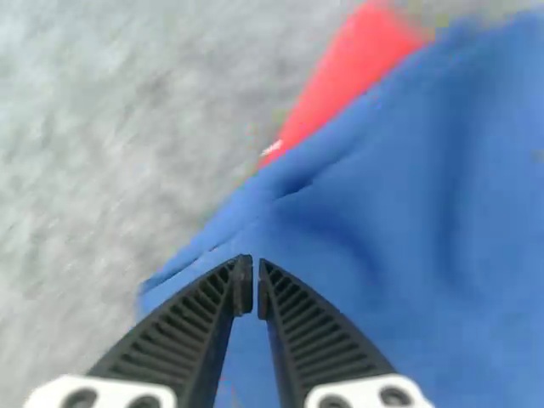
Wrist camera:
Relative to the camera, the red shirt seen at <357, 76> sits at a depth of 20 centimetres.
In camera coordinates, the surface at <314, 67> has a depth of 20 centimetres.
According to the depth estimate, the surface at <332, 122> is 20 centimetres from the camera.
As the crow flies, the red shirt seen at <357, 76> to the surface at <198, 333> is 16 centimetres.
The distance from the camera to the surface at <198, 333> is 9 centimetres.
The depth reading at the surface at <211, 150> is 20 centimetres.
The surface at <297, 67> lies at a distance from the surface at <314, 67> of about 1 centimetre.
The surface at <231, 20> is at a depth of 19 centimetres.
